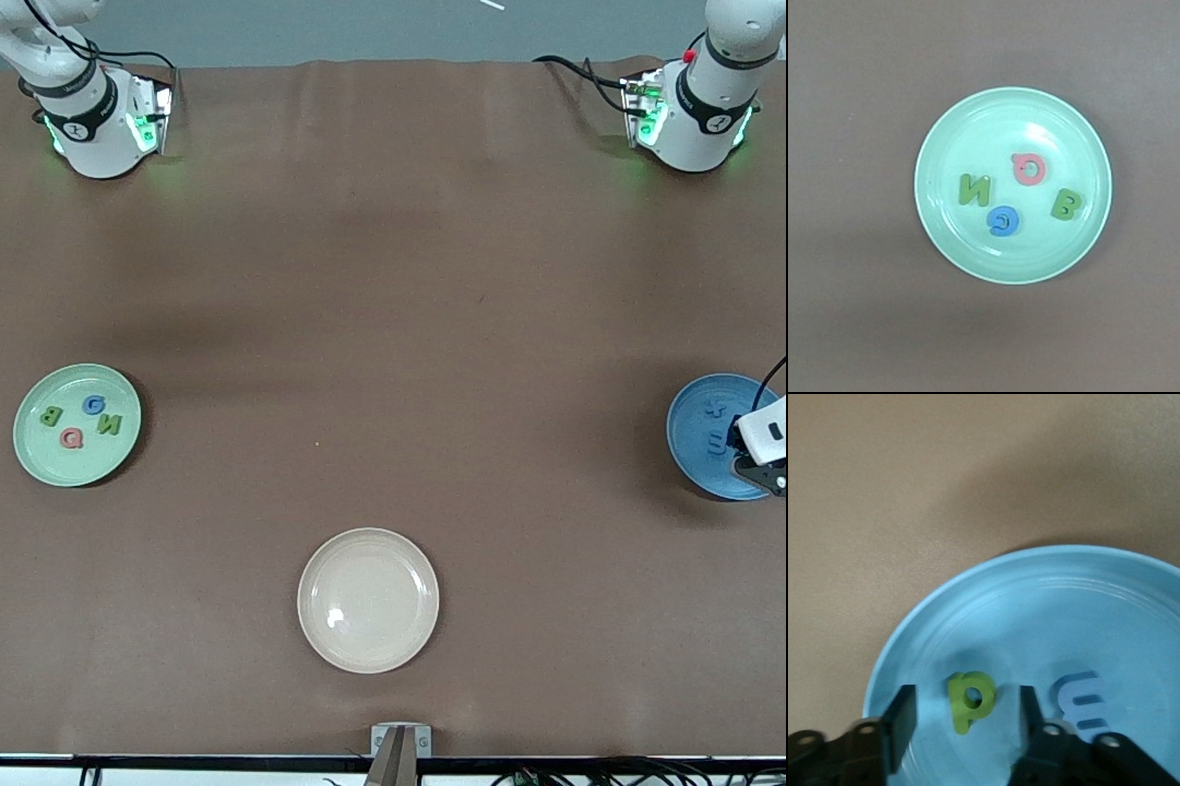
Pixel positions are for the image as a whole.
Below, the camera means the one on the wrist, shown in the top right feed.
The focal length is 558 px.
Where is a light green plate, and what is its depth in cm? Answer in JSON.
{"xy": [946, 145], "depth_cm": 56.7}
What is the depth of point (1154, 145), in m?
0.573
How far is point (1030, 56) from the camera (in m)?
0.559
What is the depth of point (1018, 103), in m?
0.559
